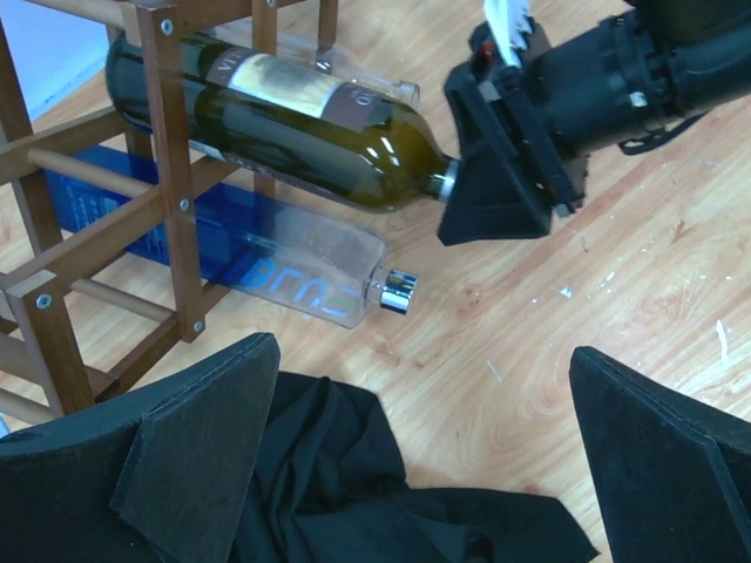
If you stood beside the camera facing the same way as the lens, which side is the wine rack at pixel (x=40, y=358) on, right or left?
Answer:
left
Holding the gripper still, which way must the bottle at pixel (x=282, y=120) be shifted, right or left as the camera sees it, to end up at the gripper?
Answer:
right
